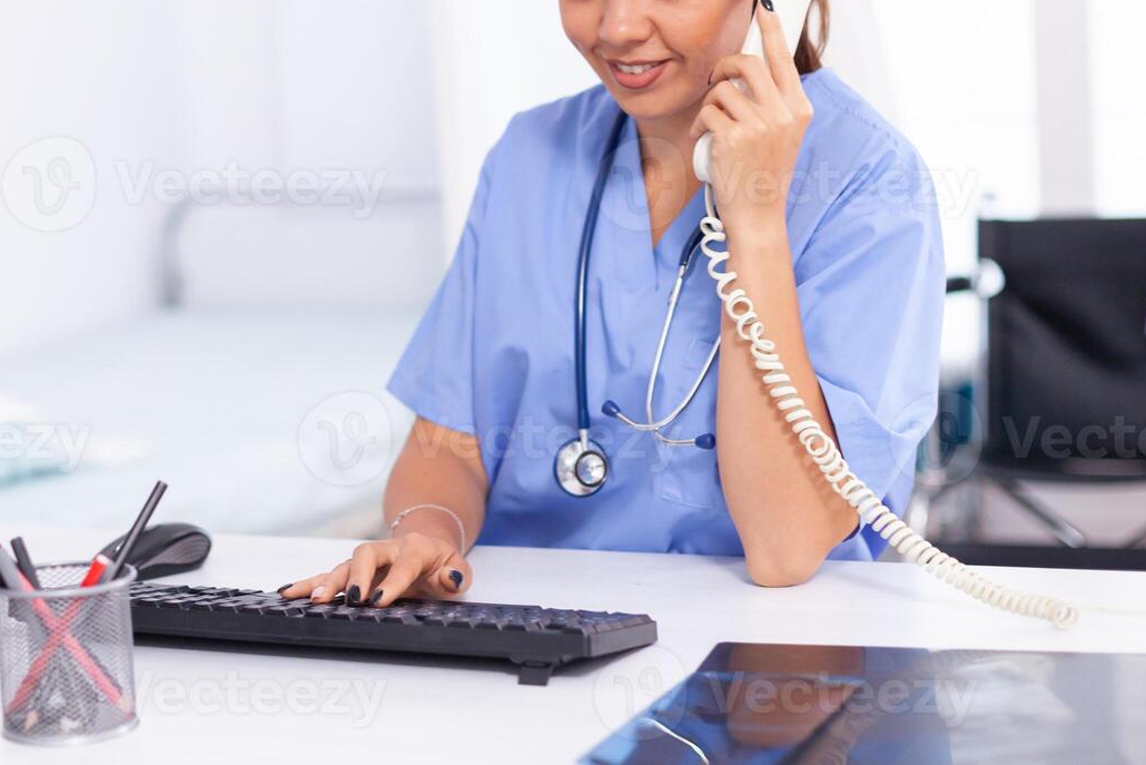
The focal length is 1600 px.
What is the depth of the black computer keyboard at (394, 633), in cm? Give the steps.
Edge pixels: (131, 607), (648, 646)
Actual span ≈ 35.3 cm
Apparent span = √((648 − 131)² + (646 − 607)²) = 518 px
Depth = focal length × actual span / apparent span = 1600 × 35.3 / 518 = 109.0 cm
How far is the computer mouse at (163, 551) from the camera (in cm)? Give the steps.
Edge pixels: (101, 554), (207, 532)
Actual span ≈ 9.2 cm
Apparent span = √((207 − 101)² + (554 − 532)²) = 108 px
Depth = focal length × actual span / apparent span = 1600 × 9.2 / 108 = 136.3 cm
